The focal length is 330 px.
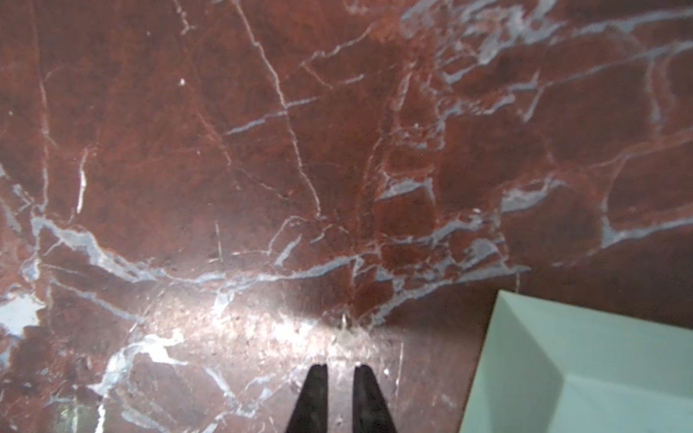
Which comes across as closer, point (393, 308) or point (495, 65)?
point (495, 65)

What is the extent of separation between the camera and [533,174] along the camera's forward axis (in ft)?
0.325

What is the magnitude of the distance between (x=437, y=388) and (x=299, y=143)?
8.9 centimetres

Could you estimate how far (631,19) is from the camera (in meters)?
0.088

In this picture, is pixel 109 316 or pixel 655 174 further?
pixel 109 316

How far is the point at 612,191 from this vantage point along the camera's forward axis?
9.9 centimetres

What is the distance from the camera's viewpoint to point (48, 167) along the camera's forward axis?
4.13 inches

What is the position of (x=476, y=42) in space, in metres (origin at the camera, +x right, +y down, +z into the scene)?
(0.036, -0.045, 0.091)

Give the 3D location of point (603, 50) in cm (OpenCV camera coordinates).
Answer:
(7.0, -4.2, 9.0)

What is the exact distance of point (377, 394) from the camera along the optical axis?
8.5 cm

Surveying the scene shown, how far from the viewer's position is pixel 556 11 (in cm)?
8.8

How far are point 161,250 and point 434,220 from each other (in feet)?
0.291

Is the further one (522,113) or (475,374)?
(475,374)

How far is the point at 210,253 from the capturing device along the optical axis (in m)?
0.110

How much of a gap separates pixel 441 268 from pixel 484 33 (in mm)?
65

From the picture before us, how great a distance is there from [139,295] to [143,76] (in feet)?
0.221

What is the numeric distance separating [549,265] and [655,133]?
0.146 ft

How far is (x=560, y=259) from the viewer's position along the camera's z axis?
0.105 metres

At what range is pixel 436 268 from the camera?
4.25 inches

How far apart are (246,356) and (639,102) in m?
0.140

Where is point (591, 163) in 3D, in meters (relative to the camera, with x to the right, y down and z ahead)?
(0.070, -0.015, 0.098)
